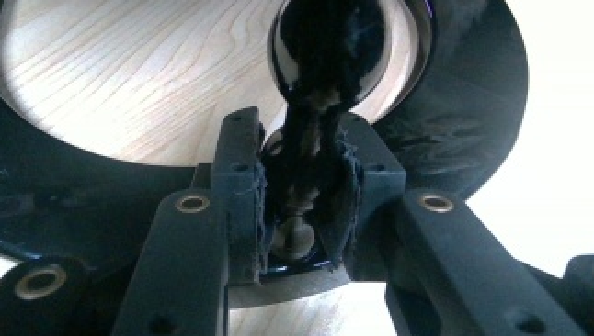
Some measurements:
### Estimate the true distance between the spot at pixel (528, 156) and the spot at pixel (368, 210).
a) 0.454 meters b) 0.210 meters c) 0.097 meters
c)

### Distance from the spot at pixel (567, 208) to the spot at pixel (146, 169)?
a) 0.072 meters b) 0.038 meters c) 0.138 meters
c)

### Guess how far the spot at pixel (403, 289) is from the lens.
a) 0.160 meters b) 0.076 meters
b)

